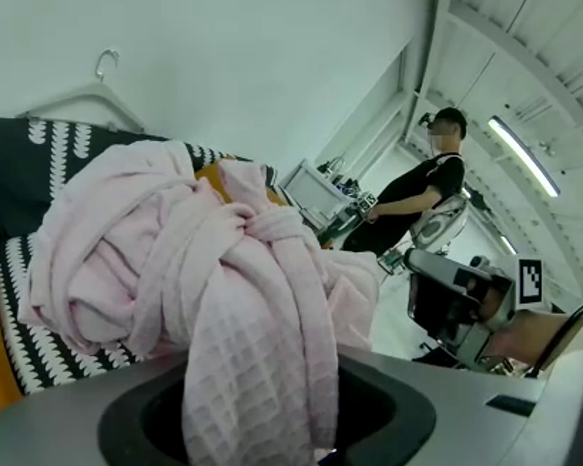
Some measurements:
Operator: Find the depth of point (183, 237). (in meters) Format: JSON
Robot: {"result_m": 0.089}
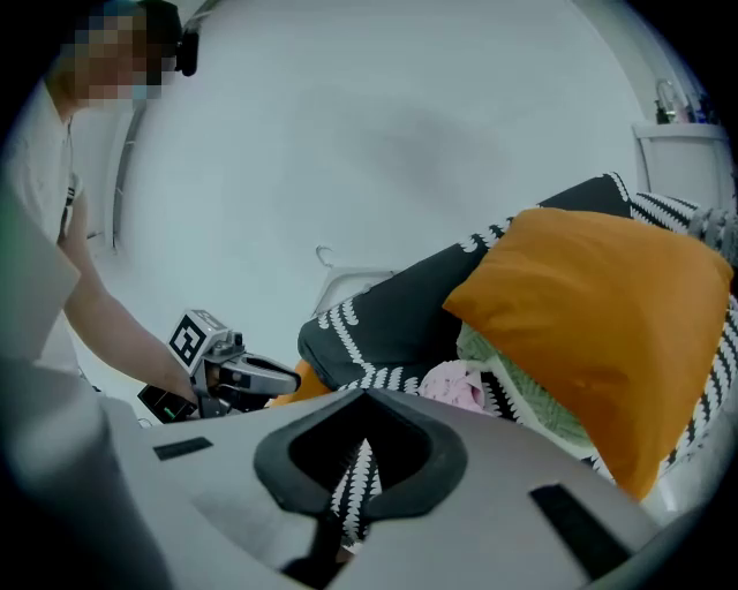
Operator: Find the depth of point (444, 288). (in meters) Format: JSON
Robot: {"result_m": 0.484}
